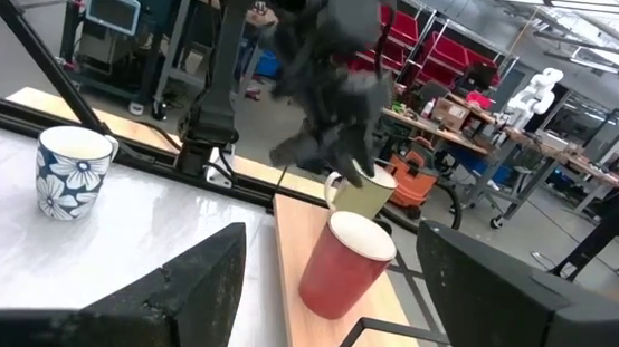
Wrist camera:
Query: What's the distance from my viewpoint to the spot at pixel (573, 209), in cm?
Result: The depth is 497.0cm.
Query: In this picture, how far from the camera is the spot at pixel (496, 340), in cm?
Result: Roughly 7.2cm.
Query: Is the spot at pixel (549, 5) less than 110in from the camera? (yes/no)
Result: No.
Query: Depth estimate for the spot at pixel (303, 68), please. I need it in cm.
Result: It's 38.5cm away.
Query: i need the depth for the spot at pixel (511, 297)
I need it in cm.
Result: Its depth is about 6.7cm.
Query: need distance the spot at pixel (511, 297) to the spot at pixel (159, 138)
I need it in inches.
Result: Approximately 30.0in.
